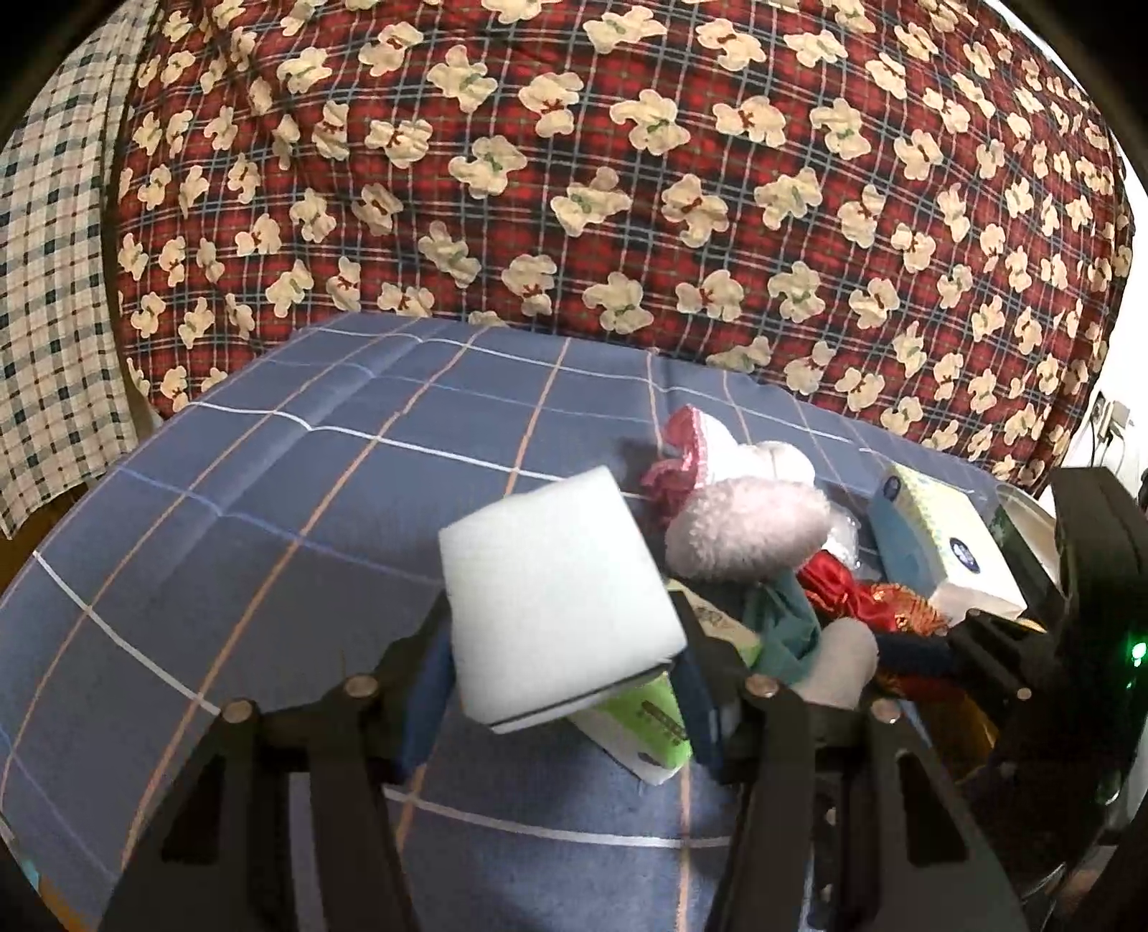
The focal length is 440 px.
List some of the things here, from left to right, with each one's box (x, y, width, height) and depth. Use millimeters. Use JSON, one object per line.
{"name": "green tissue packet", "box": [569, 580, 193, 205], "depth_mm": 117}
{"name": "plush toy", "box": [642, 406, 190, 176], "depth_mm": 163}
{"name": "red satin pouch", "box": [797, 551, 167, 150], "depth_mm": 186}

